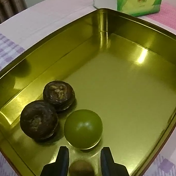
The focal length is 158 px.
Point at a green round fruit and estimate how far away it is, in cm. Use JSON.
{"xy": [83, 128], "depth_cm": 13.4}
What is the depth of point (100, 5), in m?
0.295
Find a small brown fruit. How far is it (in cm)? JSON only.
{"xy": [81, 172], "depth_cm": 14.7}
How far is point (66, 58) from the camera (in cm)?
22.6
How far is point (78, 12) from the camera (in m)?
0.313
